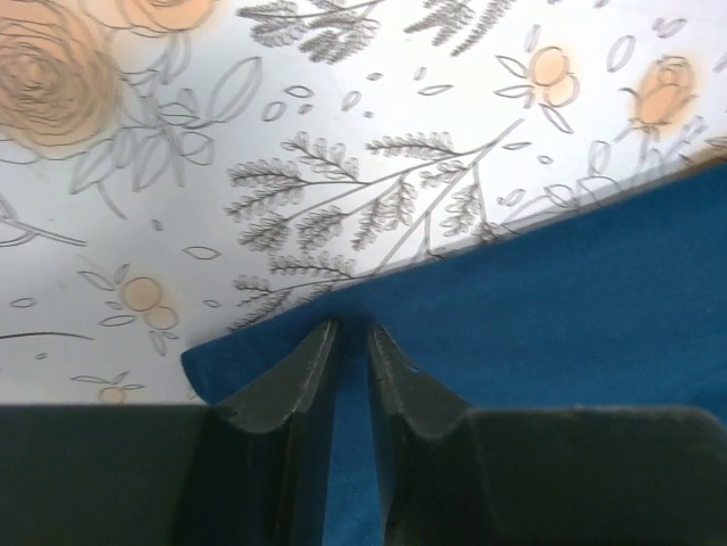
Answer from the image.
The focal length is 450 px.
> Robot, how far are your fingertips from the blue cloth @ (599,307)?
approximately 0.09 meters
